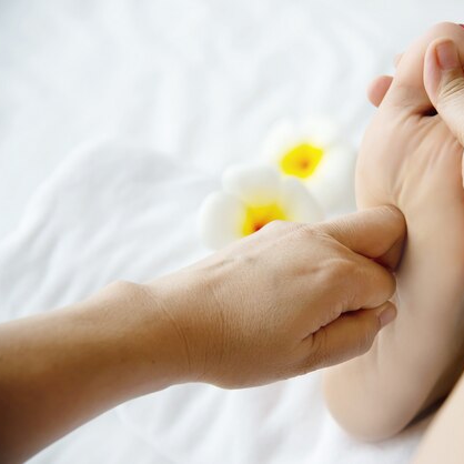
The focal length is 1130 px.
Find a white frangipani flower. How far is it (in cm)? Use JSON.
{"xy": [253, 204], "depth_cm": 65.8}
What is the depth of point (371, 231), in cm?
56.0
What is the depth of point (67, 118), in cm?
78.5
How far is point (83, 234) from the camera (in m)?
0.703
